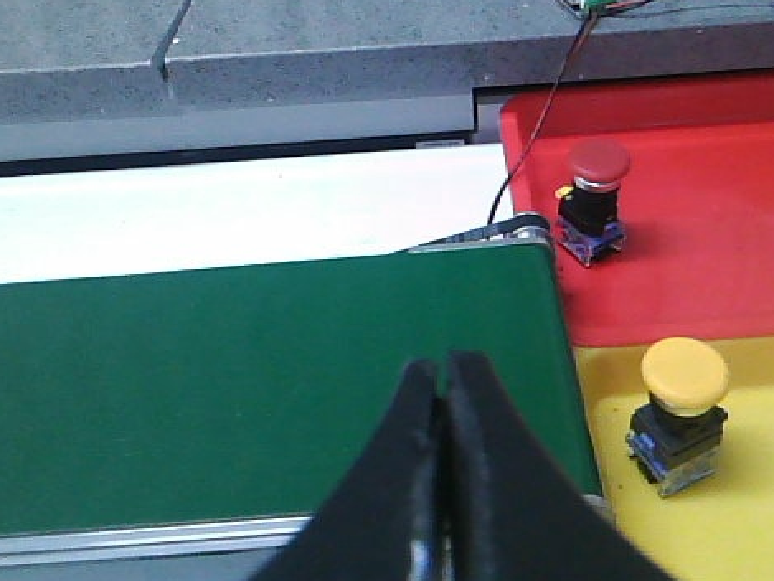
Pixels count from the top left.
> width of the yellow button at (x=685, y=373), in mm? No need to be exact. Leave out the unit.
36
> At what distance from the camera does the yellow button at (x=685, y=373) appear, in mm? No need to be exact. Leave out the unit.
358
